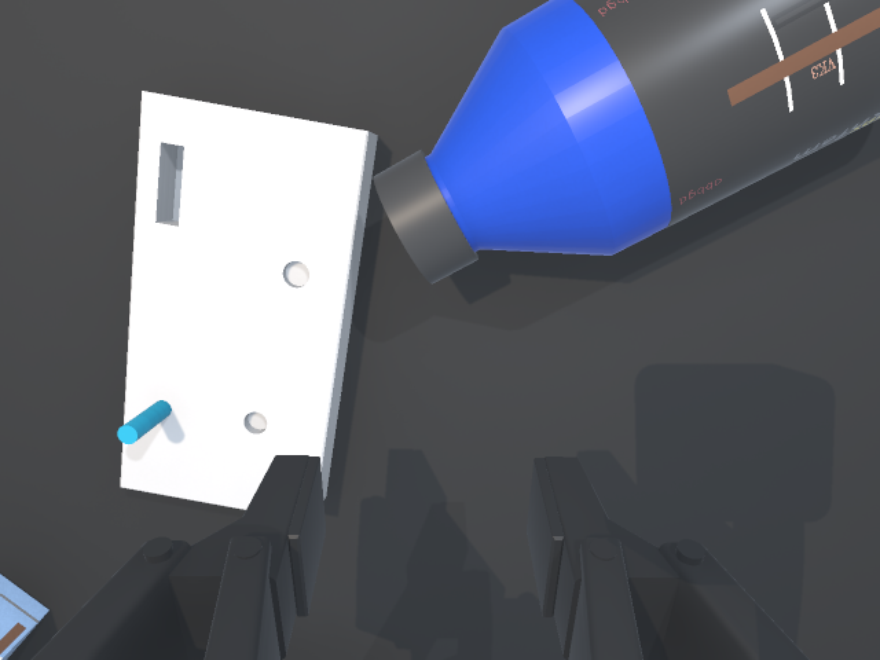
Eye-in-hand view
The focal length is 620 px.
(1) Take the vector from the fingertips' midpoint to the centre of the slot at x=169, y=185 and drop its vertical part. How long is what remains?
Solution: 9.8 cm
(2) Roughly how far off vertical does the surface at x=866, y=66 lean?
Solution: 61°
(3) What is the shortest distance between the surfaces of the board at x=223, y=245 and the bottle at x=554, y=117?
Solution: 0.8 cm
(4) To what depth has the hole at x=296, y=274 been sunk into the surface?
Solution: 0.3 cm
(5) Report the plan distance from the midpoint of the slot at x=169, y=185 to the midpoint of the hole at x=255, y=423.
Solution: 7.0 cm
